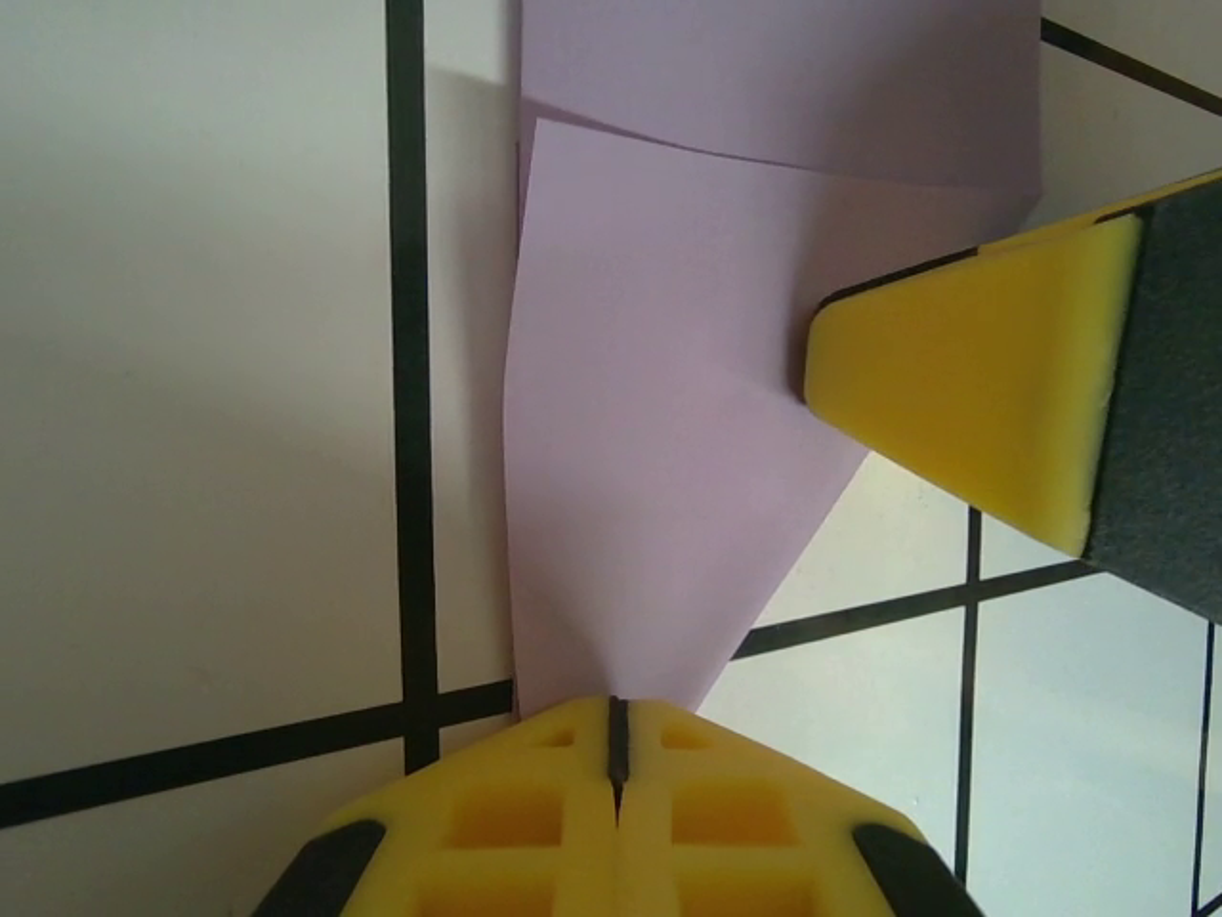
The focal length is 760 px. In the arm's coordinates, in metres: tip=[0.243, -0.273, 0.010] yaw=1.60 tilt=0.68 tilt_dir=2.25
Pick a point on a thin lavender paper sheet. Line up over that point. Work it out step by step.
Thin lavender paper sheet: at (650, 497)
Going straight down, the gripper lands at: (604, 729)
Offset right in the image ≈ 0.007 m
Offset up in the image ≈ 0.030 m
Image right, in the arm's axes = (cos(yaw), sin(yaw)) = (cos(1.60), sin(1.60)) = (-0.029, 1.000)
Image up, in the arm's axes = (-sin(yaw), cos(yaw)) = (-1.000, -0.029)
Move = offset right × image right + offset up × image up = 0.007 × (-0.029, 1.000) + 0.030 × (-1.000, -0.029) = (-0.030, 0.006) m
New position = tip + move = (0.243, -0.273) + (-0.030, 0.006) = (0.213, -0.267) m
Distance to move = √((-0.030)² + 0.006²) = 0.031 m
Lined up to begin with (within 0.02 m)? 0.031 ≥ 0.02, so no
